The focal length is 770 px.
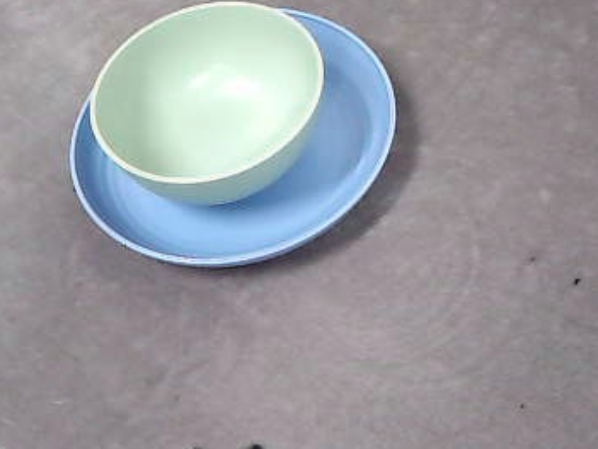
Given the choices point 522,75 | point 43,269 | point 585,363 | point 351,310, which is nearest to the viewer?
point 585,363

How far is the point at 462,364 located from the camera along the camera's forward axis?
39.3 centimetres

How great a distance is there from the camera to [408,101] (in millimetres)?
496

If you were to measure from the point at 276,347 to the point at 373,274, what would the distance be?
0.222ft

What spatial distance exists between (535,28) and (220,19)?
0.200 meters

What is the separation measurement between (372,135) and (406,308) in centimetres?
11.4

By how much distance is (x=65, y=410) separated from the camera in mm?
400

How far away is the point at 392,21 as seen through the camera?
538 millimetres

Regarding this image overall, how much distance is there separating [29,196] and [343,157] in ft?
0.666

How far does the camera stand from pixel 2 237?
47.2 cm

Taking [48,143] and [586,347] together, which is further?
[48,143]

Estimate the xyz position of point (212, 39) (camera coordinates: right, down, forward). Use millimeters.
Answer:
(-54, -114, 484)

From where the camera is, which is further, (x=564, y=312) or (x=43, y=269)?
(x=43, y=269)

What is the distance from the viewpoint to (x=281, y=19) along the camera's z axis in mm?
463

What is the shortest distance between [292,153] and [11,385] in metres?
0.203

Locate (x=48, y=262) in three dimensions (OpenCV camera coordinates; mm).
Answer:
(-153, 23, 457)

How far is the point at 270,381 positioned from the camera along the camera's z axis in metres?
0.397

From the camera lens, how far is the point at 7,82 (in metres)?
0.551

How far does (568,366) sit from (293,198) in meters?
0.173

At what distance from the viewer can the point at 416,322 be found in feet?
1.338

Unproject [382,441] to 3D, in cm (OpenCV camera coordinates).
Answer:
(4.1, 10.6, 37.4)

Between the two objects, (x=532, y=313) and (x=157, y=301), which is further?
(x=157, y=301)

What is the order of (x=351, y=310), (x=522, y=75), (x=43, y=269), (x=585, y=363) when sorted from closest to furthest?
1. (x=585, y=363)
2. (x=351, y=310)
3. (x=43, y=269)
4. (x=522, y=75)
